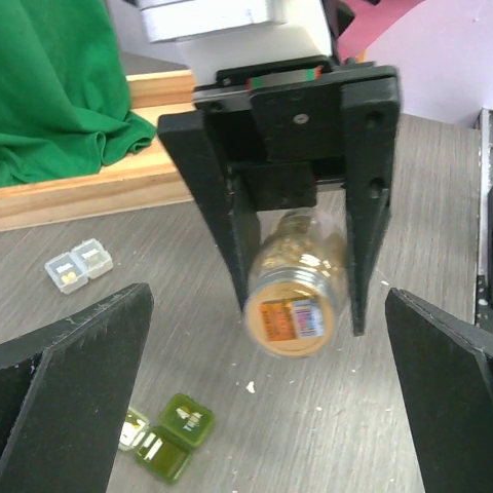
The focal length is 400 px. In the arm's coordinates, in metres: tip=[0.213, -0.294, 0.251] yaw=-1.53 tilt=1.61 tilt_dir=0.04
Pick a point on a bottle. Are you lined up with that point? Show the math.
Bottle: pixel (297, 279)
Spot straight below the gripper: (267, 460)
Gap right in the picture ≈ 0.013 m
Gap up in the picture ≈ 0.014 m
Picture right, in the arm's axes = (cos(yaw), sin(yaw)) = (cos(-1.53), sin(-1.53)) = (0.041, -0.999)
Picture up, in the arm's axes = (-sin(yaw), cos(yaw)) = (0.999, 0.041)
Move = gap right × picture right + gap up × picture up = 0.013 × (0.041, -0.999) + 0.014 × (0.999, 0.041) = (0.015, -0.012) m
Target = tip + move = (0.213, -0.294) + (0.015, -0.012) = (0.228, -0.306) m
Length of the move = √(0.015² + (-0.012)²) = 0.019 m
Lined up (within 0.02 m)? 0.019 < 0.02, so yes
